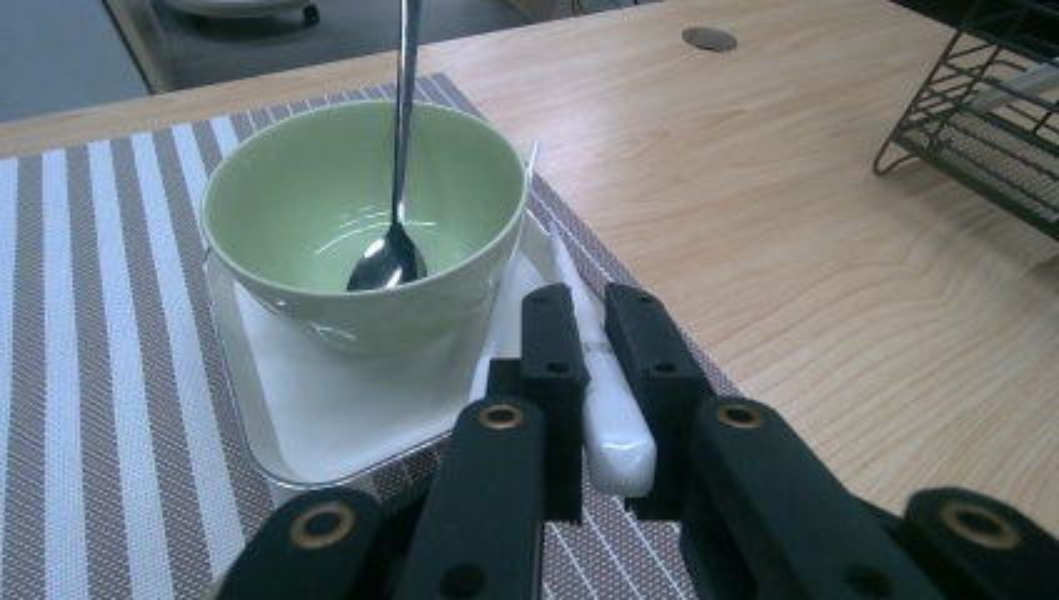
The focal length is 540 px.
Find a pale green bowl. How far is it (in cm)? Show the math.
Position in the image: (295, 203)
Opposite edges: (237, 147), (496, 277)
Apparent span = √((496 − 237)² + (277 − 147)²) = 290 px
Actual span ≈ 11.8 cm
Depth = focal length × actual span ÷ apparent span = 540 × 11.8 ÷ 290 = 22.0 cm
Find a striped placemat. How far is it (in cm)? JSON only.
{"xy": [138, 498], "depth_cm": 19.1}
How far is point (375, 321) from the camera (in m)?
0.184
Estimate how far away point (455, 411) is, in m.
0.219
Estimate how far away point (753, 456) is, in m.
0.063
